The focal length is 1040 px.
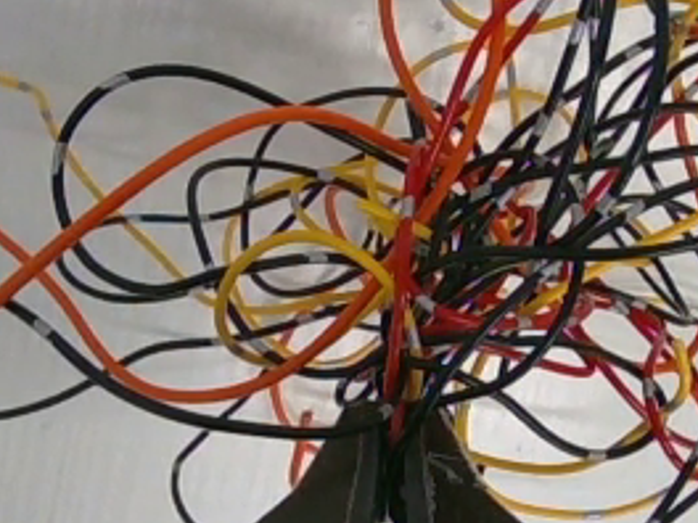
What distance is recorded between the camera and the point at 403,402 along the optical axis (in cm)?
13.9

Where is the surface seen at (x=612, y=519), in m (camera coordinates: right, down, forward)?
(0.067, 0.065, 0.256)

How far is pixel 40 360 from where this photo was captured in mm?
222

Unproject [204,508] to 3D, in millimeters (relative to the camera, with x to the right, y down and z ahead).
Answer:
(-33, 57, 239)

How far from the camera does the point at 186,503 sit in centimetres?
23.8

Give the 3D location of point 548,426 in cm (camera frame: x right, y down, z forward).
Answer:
(4.9, 4.0, 24.9)

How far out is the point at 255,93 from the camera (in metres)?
0.208

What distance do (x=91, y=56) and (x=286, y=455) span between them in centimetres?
9.7

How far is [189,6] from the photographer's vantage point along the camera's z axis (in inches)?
7.98

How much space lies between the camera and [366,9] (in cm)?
20.7

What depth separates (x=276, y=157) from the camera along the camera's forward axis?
213 millimetres

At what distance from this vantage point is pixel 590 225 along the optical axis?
140 mm

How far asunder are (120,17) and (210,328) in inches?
2.62

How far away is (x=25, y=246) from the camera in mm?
214
